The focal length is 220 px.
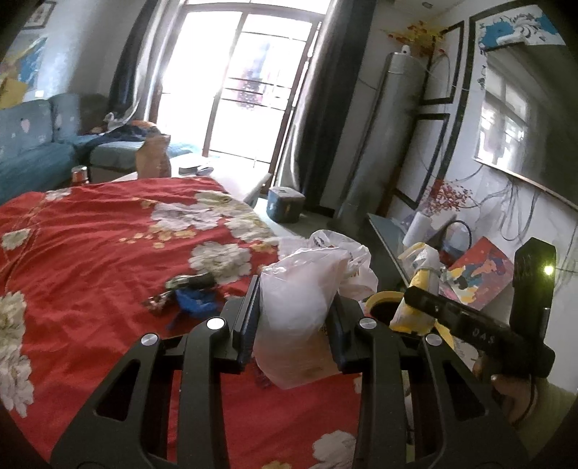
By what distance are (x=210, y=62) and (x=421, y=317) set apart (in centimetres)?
274.9

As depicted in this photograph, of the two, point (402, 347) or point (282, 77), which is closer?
point (402, 347)

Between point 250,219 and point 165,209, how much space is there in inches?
8.36

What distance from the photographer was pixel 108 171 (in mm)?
1281

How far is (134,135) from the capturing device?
62.53 inches

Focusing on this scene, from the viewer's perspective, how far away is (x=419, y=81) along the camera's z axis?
140.3 cm

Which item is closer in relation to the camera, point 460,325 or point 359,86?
point 460,325

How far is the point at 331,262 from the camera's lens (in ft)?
0.336

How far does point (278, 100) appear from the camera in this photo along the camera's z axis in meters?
2.071

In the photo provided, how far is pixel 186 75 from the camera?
6.232 ft

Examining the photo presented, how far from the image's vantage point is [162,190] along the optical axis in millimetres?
556

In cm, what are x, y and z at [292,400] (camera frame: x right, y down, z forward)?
(0.4, 18.6, 18.9)

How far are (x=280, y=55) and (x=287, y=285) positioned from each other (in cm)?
257.1

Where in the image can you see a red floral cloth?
[90,235]

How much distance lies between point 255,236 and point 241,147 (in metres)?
2.137

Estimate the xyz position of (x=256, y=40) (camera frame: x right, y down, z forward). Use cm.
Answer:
(-35.8, -207.8, 175.6)

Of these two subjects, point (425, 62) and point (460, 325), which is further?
point (425, 62)

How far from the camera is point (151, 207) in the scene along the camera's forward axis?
462mm
